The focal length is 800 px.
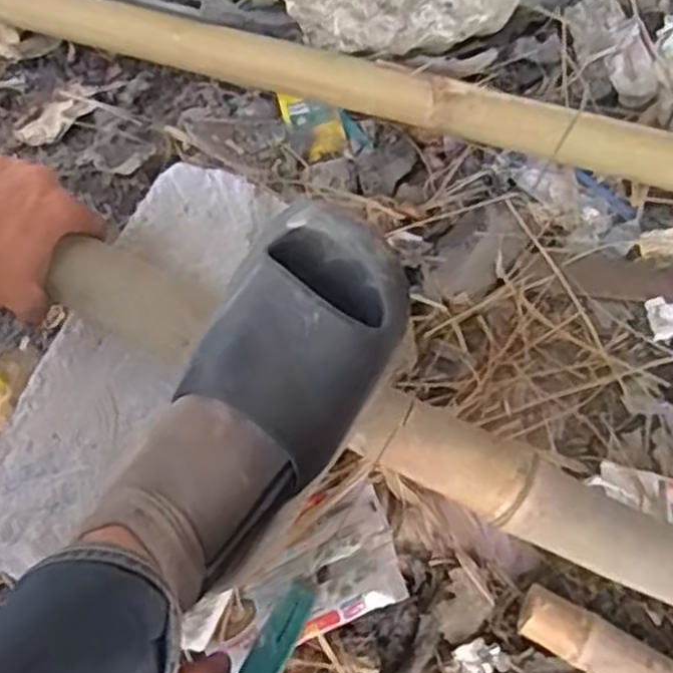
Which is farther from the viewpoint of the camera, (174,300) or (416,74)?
(416,74)

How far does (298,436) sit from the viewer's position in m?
0.495

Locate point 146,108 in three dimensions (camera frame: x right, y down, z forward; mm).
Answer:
(-198, -237, 822)

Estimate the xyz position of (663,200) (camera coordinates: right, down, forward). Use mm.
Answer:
(326, -136, 804)

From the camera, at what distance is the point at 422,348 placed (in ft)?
2.275

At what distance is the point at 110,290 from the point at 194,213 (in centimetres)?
10.6

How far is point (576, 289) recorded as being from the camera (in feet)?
2.501

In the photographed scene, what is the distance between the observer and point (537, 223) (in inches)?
30.72

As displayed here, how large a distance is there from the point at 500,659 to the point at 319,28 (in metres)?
0.607

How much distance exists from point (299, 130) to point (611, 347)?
0.369m

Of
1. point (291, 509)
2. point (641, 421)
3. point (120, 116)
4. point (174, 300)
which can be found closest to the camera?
point (291, 509)

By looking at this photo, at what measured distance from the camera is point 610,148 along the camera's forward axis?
75.3 centimetres

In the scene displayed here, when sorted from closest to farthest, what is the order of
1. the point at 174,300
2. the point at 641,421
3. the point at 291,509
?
the point at 291,509 < the point at 174,300 < the point at 641,421

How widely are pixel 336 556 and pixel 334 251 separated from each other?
0.807ft

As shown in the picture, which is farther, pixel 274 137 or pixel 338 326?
pixel 274 137

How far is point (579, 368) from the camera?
0.721m

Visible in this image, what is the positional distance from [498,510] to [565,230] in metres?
0.346

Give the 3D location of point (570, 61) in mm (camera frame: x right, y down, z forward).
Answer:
(241, -284, 826)

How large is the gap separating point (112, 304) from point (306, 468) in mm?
194

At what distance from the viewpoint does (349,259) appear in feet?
1.678

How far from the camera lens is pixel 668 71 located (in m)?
0.833

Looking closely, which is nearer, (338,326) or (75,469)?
(338,326)

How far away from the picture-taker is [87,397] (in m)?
0.587
